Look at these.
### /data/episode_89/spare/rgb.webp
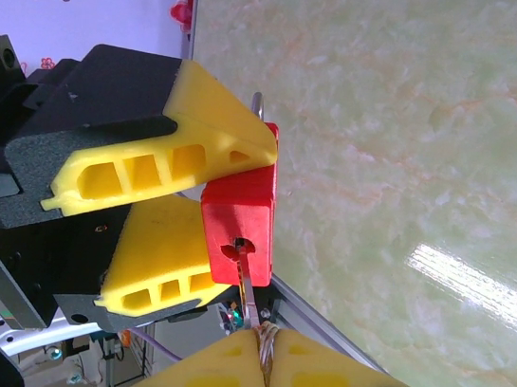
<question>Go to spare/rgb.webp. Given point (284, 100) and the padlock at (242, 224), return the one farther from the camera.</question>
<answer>point (284, 100)</answer>
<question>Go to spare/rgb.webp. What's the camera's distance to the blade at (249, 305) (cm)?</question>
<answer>9.7 cm</answer>
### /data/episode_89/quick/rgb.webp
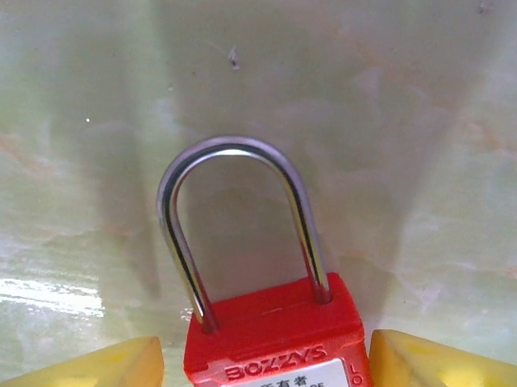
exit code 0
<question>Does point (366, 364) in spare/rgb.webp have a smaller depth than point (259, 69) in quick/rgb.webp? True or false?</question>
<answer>false</answer>
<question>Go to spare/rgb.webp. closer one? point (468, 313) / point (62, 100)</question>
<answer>point (62, 100)</answer>
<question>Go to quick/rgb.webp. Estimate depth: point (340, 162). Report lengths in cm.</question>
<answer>8.2 cm</answer>
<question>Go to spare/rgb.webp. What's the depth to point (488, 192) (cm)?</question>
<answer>27.1 cm</answer>
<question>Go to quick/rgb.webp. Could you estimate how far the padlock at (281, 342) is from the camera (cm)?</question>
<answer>7.6 cm</answer>
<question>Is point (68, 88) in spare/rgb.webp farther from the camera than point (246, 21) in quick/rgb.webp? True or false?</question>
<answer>true</answer>
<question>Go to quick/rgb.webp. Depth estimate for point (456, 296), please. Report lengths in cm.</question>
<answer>9.7 cm</answer>
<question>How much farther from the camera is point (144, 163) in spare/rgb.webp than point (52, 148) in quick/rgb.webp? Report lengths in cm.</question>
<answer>2.5 cm</answer>
